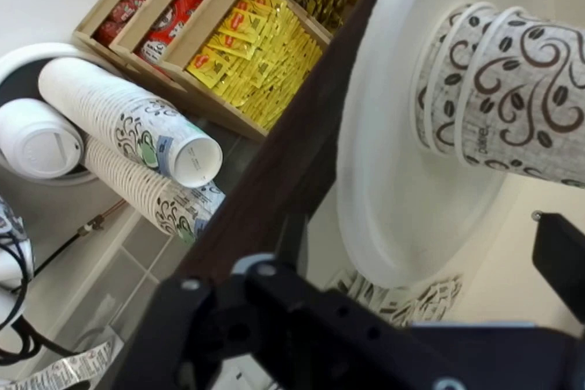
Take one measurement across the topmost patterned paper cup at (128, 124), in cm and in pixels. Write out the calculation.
True size ≈ 7.8 cm
Endpoints: (115, 149), (146, 91)
Size in the image = √((146 - 115)² + (149 - 91)²) = 66 px
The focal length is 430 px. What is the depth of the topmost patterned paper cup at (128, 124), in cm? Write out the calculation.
Depth = focal length · true size / size in the image = 430 · 7.8 / 66 = 50.8 cm
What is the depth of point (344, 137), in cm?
17.0
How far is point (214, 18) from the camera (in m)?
0.52
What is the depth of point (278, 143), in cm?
23.3
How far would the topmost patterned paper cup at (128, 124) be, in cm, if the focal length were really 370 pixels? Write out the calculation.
Depth = focal length · true size / size in the image = 370 · 7.8 / 66 = 43.7 cm
